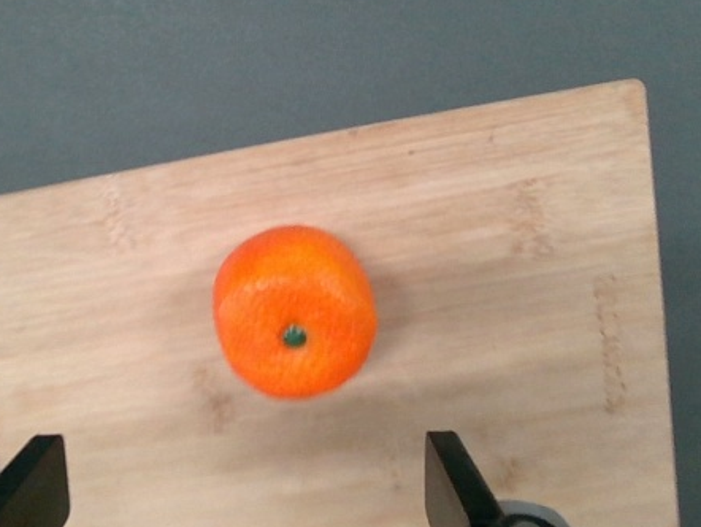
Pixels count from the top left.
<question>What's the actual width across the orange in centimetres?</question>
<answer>6.1</answer>
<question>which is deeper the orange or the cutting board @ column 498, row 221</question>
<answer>cutting board</answer>
